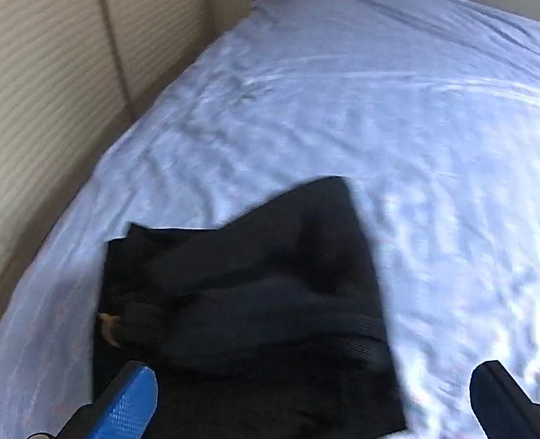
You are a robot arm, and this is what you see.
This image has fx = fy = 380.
**Question:** At what distance from the camera does point x=336, y=19 appear?
**Answer:** It's 118.4 centimetres away.

**Question:** Is it the case that the bed @ x=502, y=183 lies farther from the camera than the spot @ x=249, y=325? Yes or no?
**Answer:** Yes.

**Question:** If I'm looking through this camera, how far away is point x=361, y=384?
**Answer:** Looks like 37.0 centimetres.

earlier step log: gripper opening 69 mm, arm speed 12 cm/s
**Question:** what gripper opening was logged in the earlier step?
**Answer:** The logged gripper opening was 69 mm.

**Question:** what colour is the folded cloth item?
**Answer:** It's black or a very dark navy.

**Question:** distance from camera to point x=376, y=46?
**Answer:** 101.1 centimetres, roughly.

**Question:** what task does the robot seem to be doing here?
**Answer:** It looks like it's handling a garment or cloth, possibly folding it or picking it up.

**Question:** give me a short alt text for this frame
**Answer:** A dark piece of fabric lies bunched on a pale blue patterned sheet, with gripper tips at the bottom edge.

